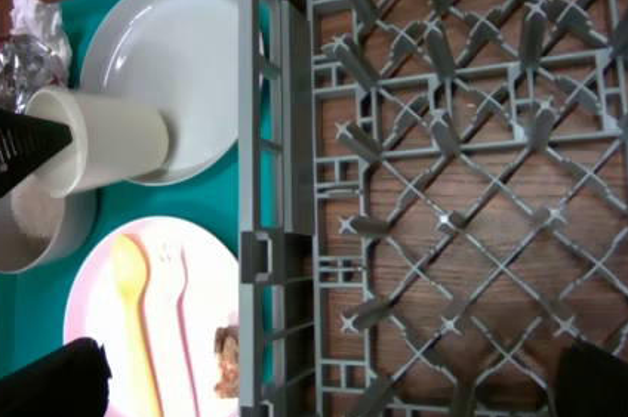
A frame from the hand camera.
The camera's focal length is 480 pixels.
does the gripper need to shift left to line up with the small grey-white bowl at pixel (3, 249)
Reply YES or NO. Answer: YES.
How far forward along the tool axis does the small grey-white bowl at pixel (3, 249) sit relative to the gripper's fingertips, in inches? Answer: 11.6 in.
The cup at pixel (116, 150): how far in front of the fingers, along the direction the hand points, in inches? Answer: 10.3 in.
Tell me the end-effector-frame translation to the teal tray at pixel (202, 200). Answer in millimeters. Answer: 108 mm left, 102 mm down and 285 mm forward.
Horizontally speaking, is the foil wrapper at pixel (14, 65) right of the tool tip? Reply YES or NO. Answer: NO.
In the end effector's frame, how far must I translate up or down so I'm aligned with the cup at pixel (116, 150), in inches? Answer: 1.9 in down.
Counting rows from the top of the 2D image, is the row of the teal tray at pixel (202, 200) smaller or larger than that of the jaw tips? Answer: Smaller.
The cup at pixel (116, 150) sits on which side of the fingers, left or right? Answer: Left.
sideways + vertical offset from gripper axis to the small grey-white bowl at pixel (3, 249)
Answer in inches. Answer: 11.7 in left and 6.1 in down.
